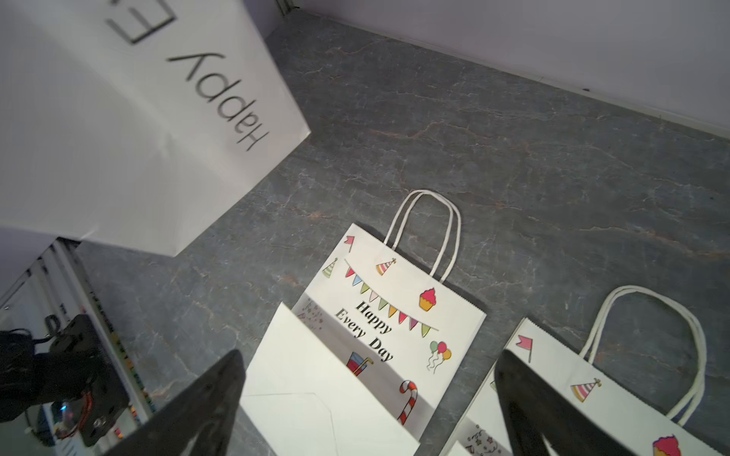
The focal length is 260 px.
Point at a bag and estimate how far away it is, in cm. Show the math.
Pixel: (396, 328)
Edges: (301, 295), (453, 374)
Size in the image = √((453 − 301)² + (374 − 295)²) = 171 px
Real size ≈ 21.6 cm
Distance from the camera = focal length × real size / size in the image = 260 × 21.6 / 171 = 32.8 cm
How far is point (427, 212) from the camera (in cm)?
36.8
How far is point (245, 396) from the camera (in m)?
0.333
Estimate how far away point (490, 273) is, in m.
0.322
